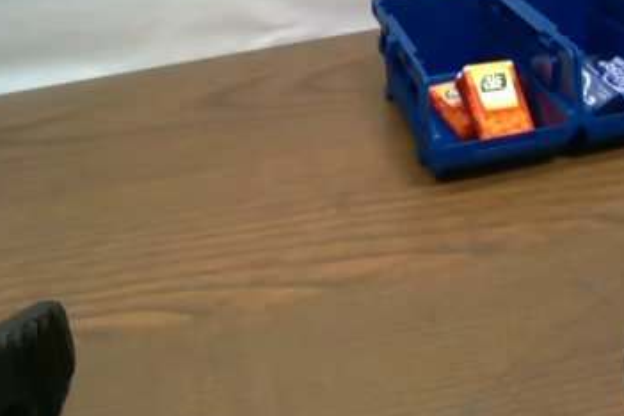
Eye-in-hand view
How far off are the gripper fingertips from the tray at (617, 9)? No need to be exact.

About 0.45 m.

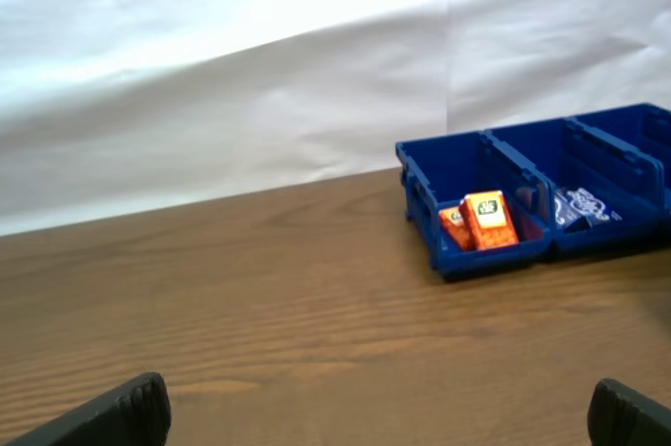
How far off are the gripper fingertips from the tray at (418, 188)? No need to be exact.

About 0.32 m.

